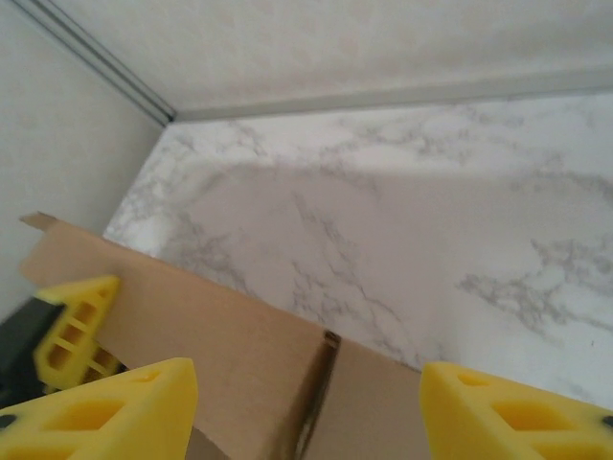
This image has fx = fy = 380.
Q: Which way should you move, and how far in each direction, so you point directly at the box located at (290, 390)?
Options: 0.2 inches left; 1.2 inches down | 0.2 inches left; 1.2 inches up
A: 0.2 inches left; 1.2 inches down
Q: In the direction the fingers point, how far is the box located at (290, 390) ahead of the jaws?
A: 0.9 inches
